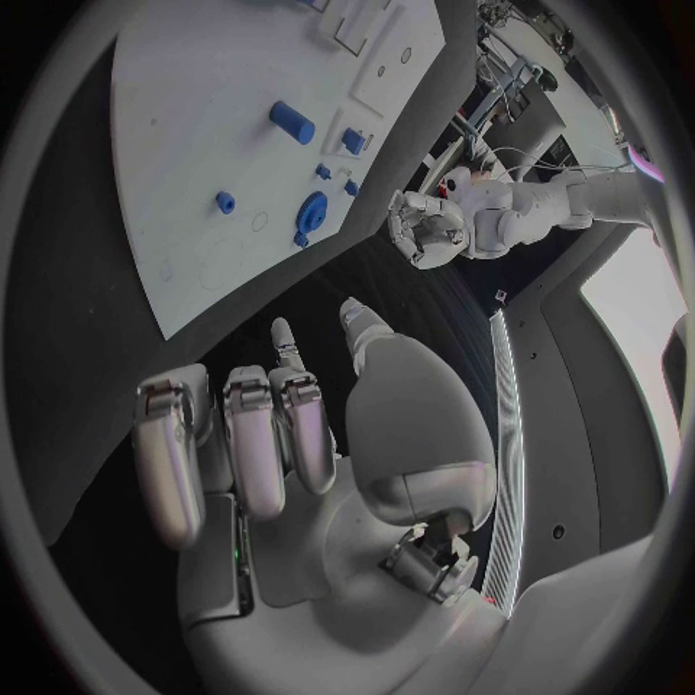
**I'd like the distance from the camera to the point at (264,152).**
roughly 5.1 in

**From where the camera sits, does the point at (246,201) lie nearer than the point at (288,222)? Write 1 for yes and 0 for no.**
1

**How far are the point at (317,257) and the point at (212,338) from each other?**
roughly 11.3 in

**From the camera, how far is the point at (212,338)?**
roughly 11.0 in

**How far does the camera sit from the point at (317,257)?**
roughly 17.9 in

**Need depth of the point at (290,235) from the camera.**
roughly 11.1 in

